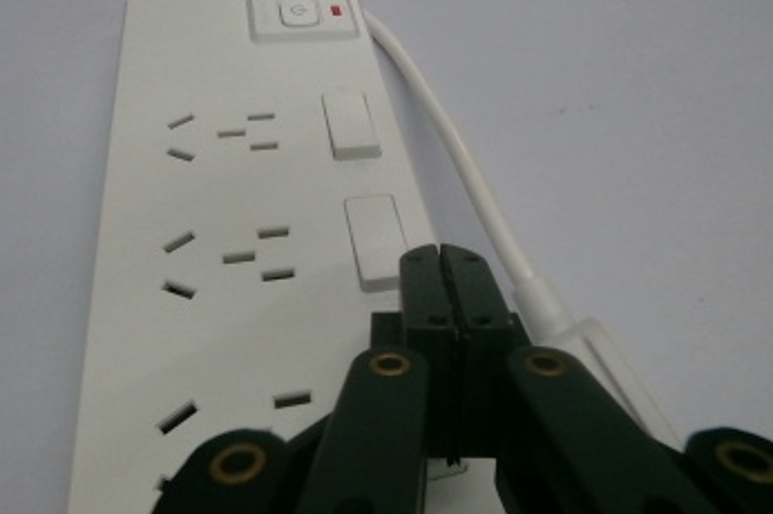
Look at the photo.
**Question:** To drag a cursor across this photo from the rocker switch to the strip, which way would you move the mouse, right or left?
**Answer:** left

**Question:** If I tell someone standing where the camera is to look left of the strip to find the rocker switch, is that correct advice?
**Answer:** no

